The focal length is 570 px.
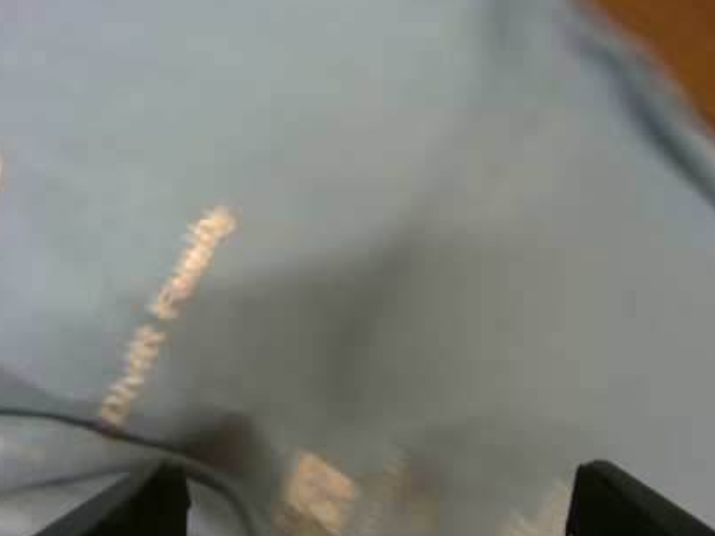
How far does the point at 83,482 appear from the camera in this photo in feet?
0.481

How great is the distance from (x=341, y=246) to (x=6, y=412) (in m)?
0.097

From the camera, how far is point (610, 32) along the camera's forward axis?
18.4 centimetres

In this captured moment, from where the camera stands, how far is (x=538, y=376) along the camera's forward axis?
164 millimetres

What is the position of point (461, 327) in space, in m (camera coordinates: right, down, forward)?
(0.030, 0.017, 0.163)

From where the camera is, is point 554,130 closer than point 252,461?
No

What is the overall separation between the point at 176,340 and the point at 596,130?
141 millimetres

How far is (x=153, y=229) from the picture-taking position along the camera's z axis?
158mm

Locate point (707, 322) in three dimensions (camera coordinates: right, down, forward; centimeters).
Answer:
(10.9, 1.7, 17.2)

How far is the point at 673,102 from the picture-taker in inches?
7.17

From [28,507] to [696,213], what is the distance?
0.209m

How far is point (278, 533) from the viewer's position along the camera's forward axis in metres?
0.150

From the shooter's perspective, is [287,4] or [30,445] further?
[287,4]

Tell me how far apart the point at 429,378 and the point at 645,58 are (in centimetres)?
12.6

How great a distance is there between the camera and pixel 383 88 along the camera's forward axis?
0.172 meters

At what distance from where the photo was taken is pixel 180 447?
15.0 cm

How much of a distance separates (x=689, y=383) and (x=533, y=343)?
0.051 metres

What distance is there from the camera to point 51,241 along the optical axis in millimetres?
155

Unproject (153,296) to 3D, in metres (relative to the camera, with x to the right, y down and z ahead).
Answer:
(-0.055, 0.008, 0.156)

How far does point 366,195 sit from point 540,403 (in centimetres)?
7.8

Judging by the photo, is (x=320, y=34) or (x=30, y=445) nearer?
(x=30, y=445)
